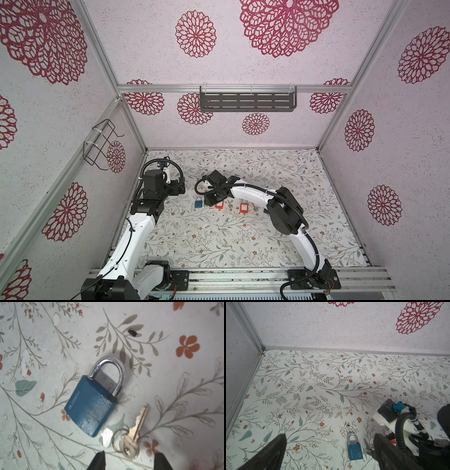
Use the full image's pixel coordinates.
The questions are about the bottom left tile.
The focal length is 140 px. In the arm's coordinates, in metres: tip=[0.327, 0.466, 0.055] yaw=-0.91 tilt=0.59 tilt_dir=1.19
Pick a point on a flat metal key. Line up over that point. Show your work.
Flat metal key: at (134, 432)
Going straight down, the gripper lands at: (138, 444)
Gap right in the image ~ -0.005 m
Gap up in the image ~ 0.009 m
Image right, in the arm's axes = (cos(yaw), sin(yaw)) = (cos(-0.91), sin(-0.91)) = (0.614, -0.790)
Image up, in the arm's axes = (-sin(yaw), cos(yaw)) = (0.790, 0.614)
Move = gap right * image right + gap up * image up = -0.005 * (0.614, -0.790) + 0.009 * (0.790, 0.614) = (0.004, 0.009) m
Goal = tip + move = (0.327, 0.466) + (0.004, 0.009) = (0.331, 0.475) m
Length of the move = sqrt(0.004**2 + 0.009**2) = 0.010 m
Lined up already (within 0.02 m)? 0.010 < 0.02, so yes
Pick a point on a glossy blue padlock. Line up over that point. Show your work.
Glossy blue padlock: at (91, 406)
Going straight down, the gripper lands at: (138, 444)
Gap right in the image ~ -0.036 m
Gap up in the image ~ 0.030 m
Image right, in the arm's axes = (cos(yaw), sin(yaw)) = (cos(-0.91), sin(-0.91)) = (0.614, -0.790)
Image up, in the arm's axes = (-sin(yaw), cos(yaw)) = (0.790, 0.614)
Move = gap right * image right + gap up * image up = -0.036 * (0.614, -0.790) + 0.030 * (0.790, 0.614) = (0.002, 0.047) m
Goal = tip + move = (0.327, 0.466) + (0.002, 0.047) = (0.329, 0.513) m
Length of the move = sqrt(0.002**2 + 0.047**2) = 0.047 m
Lined up already (within 0.02 m)? 0.047 >= 0.02, so no
